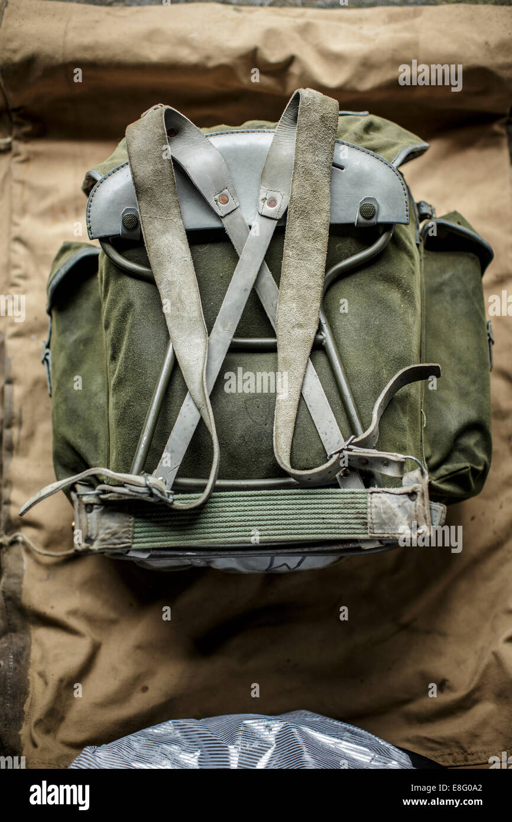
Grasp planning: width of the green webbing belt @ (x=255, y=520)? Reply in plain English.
Around 5.2 centimeters, I'd say.
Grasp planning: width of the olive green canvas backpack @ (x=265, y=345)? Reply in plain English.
Around 46.7 centimeters, I'd say.
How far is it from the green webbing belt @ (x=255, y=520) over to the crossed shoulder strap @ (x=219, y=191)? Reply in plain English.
Somewhere around 34.4 centimeters.
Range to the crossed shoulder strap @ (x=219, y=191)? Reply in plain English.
The crossed shoulder strap @ (x=219, y=191) sits about 110.0 centimeters away.
